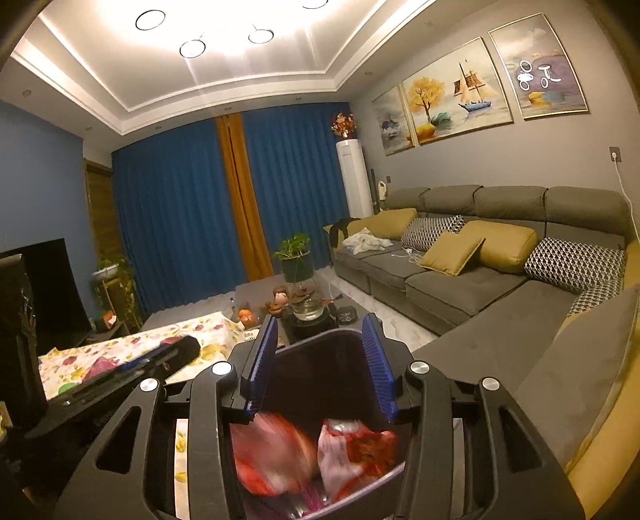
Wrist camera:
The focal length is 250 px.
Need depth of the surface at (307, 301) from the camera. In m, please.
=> 1.05
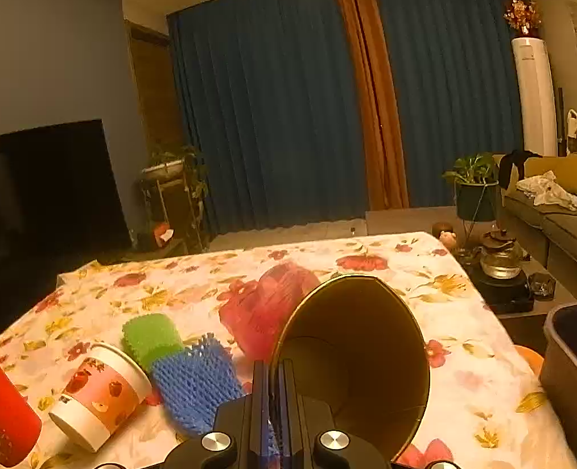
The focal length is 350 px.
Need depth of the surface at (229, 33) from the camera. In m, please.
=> 2.98
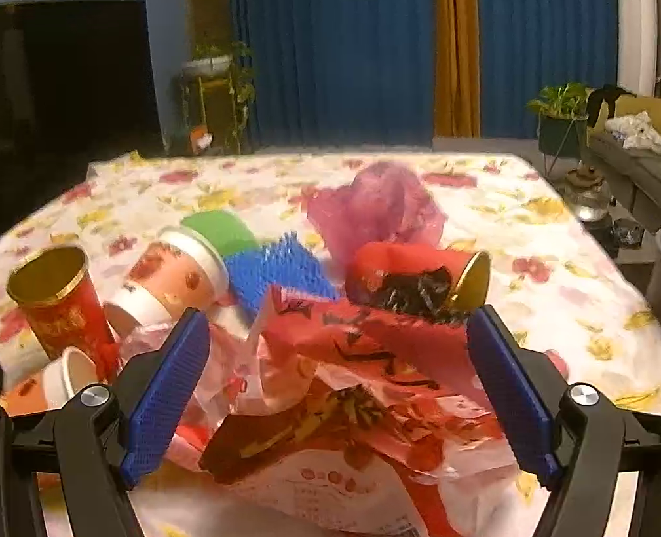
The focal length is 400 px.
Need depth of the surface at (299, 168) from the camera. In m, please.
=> 0.62
